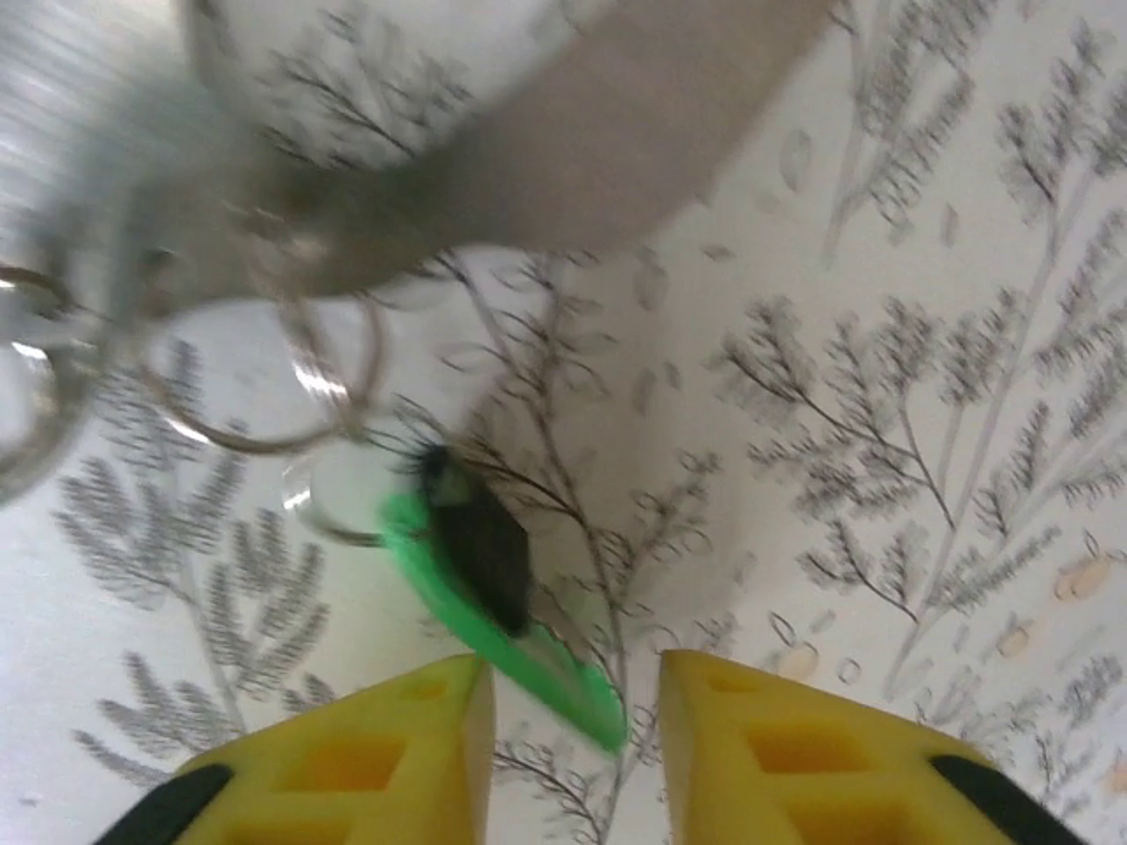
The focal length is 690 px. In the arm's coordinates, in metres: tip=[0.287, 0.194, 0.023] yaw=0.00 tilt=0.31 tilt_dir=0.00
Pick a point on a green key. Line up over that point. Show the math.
Green key: at (548, 668)
Where the gripper would land: (564, 654)
Error right in the picture ≈ -0.003 m
Error up in the picture ≈ 0.000 m
Picture right, in the arm's axes = (cos(yaw), sin(yaw)) = (cos(0.00), sin(0.00)) = (1.000, 0.000)
Picture up, in the arm's axes = (-sin(yaw), cos(yaw)) = (0.000, 1.000)
Move = error right · picture right + error up · picture up = -0.003 · (1.000, 0.000) + 0.000 · (0.000, 1.000) = (-0.003, 0.000) m
Target = tip + move = (0.287, 0.194) + (-0.003, 0.000) = (0.284, 0.194) m
Distance to move = √((-0.003)² + 0.000²) = 0.003 m
Lined up to begin with (within 0.02 m)? 0.003 < 0.02, so yes
